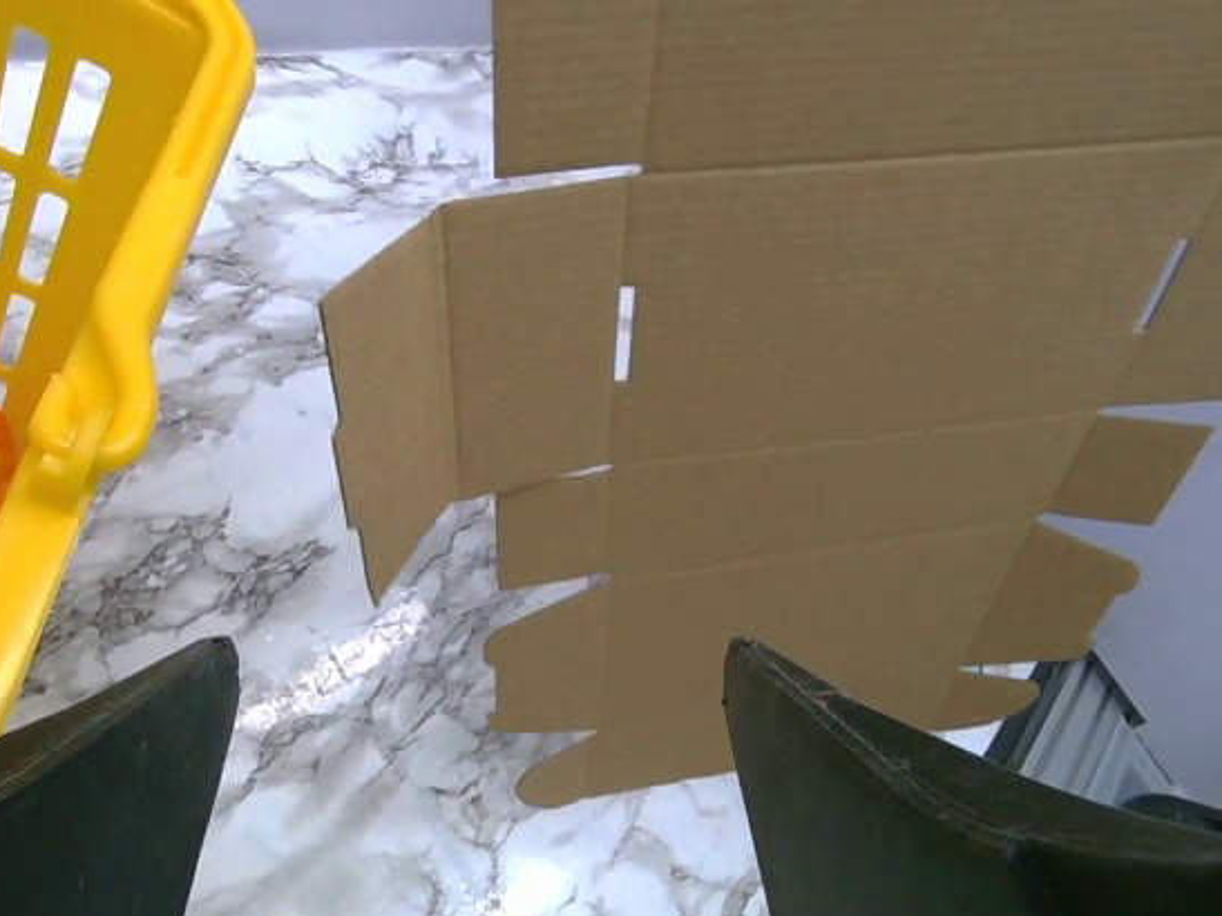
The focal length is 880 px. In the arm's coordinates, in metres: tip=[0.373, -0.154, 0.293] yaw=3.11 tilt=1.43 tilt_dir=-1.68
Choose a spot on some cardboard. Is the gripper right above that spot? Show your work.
Cardboard: pixel (912, 240)
Going straight down, the gripper lands at: (162, 891)
Gap right in the picture ≈ 0.112 m
Gap up in the picture ≈ 0.134 m
Picture right, in the arm's axes = (cos(yaw), sin(yaw)) = (cos(3.11), sin(3.11)) = (-1.000, 0.032)
Picture up, in the arm's axes = (-sin(yaw), cos(yaw)) = (-0.032, -1.000)
Move = gap right · picture right + gap up · picture up = 0.112 · (-1.000, 0.032) + 0.134 · (-0.032, -1.000) = (-0.116, -0.130) m
Goal = tip + move = (0.373, -0.154) + (-0.116, -0.130) = (0.257, -0.284) m
Length of the move = √((-0.116)² + (-0.130)²) = 0.174 m
Lined up (within 0.02 m)? 0.174 ≥ 0.02, so no
